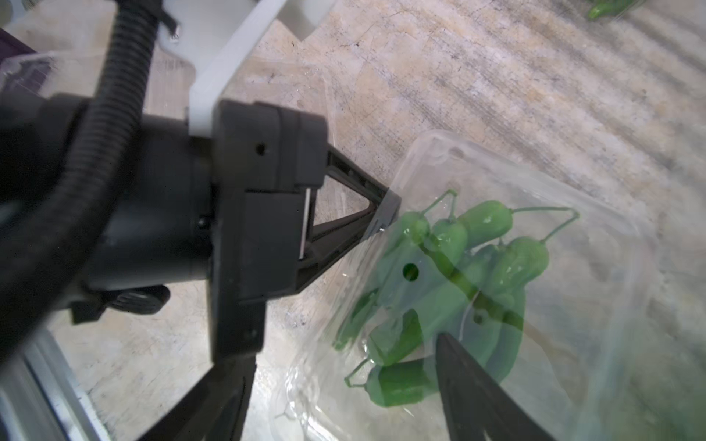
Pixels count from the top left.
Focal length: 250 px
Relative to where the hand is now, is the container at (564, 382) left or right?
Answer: Right.
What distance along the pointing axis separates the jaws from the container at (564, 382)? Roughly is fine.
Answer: 2 inches.
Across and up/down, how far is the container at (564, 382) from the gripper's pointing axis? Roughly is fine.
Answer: Right 6 inches; down 4 inches.
